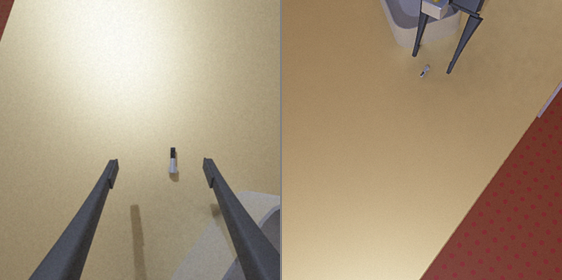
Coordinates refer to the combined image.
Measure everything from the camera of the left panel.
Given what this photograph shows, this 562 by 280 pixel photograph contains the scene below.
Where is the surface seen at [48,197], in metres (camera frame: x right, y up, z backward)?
(-0.092, -0.058, -0.183)

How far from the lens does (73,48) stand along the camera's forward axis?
0.22m

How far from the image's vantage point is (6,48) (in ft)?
0.76

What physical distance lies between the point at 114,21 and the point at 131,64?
0.216 ft

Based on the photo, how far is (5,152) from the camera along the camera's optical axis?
20.0 centimetres

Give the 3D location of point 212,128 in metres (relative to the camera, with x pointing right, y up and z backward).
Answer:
(0.078, 0.012, -0.175)

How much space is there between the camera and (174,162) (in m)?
0.17

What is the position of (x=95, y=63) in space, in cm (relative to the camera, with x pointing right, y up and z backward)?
(-5.2, 9.2, -21.0)

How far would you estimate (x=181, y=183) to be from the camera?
16.8 cm

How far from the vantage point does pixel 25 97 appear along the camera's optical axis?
0.695 ft

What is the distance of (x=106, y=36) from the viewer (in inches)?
8.52

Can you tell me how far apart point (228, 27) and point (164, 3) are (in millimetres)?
87

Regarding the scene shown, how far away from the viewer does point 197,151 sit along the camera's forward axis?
17.2 centimetres

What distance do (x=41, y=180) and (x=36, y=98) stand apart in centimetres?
9.4

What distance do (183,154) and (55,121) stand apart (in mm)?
145

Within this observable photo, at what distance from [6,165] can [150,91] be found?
175mm

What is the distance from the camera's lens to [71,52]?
21.7 centimetres
